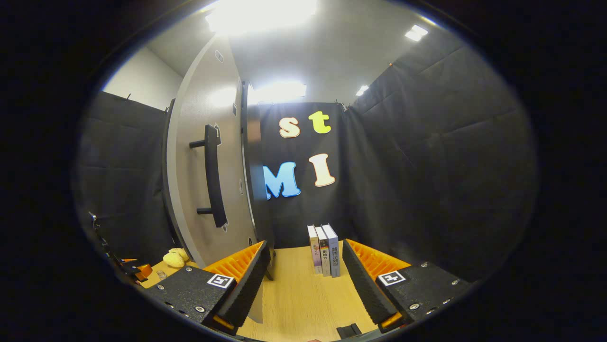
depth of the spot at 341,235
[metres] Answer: 1.061 metres
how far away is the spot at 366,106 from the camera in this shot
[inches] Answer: 38.3 inches
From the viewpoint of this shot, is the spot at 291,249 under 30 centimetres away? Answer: No
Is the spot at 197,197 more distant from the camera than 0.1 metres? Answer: Yes
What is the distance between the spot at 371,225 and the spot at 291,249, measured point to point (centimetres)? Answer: 55.6 centimetres
